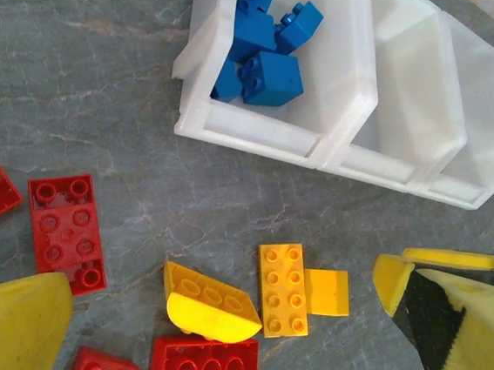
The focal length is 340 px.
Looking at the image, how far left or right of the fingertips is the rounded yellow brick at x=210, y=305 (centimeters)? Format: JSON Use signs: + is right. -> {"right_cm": -1.4}
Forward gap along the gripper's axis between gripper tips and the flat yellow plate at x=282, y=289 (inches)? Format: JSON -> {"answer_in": 4.4}
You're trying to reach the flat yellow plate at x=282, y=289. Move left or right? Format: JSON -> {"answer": "right"}
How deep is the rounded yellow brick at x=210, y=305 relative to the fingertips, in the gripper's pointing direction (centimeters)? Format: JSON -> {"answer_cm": 7.0}
